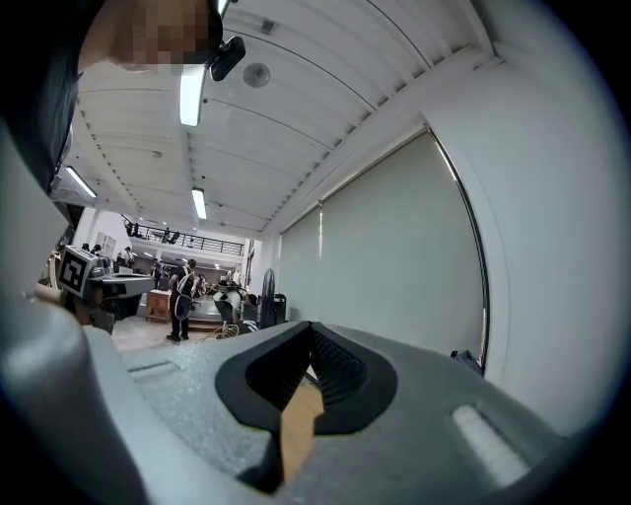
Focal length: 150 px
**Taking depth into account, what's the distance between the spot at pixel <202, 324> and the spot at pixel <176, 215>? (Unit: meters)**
Approximately 2.91 metres.

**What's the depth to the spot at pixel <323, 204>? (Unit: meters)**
Approximately 2.25 metres.

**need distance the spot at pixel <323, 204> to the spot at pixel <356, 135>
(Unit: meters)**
Approximately 1.08 metres.

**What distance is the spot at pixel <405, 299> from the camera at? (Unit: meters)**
Approximately 1.06 metres.

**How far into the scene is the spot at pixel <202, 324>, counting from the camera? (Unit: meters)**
Approximately 2.92 metres.

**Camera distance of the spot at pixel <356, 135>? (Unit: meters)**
Approximately 1.41 metres.

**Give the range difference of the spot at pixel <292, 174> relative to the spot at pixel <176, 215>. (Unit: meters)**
Approximately -0.95 metres.

